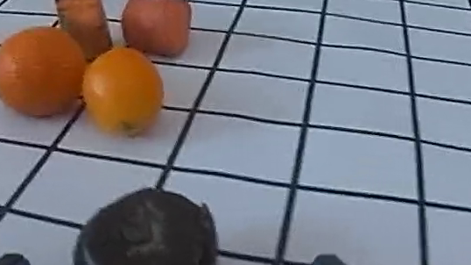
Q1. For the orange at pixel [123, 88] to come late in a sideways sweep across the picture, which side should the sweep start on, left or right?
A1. right

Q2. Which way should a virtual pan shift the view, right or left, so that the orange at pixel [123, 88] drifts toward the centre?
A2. left

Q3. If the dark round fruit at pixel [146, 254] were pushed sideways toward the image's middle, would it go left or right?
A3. right

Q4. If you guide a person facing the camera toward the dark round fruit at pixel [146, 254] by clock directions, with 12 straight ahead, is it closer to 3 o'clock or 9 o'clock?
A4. 3 o'clock

